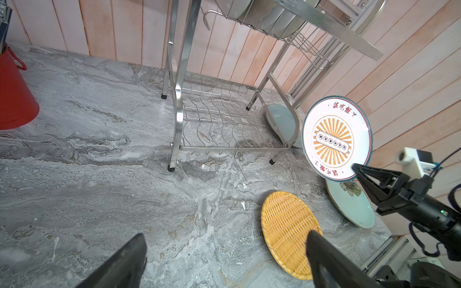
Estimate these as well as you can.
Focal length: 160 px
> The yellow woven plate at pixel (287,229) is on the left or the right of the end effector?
Right.
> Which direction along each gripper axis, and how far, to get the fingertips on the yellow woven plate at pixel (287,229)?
Right by 153 millimeters; down by 253 millimeters; forward by 205 millimeters.
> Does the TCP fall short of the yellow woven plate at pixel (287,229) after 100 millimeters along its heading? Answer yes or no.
Yes.
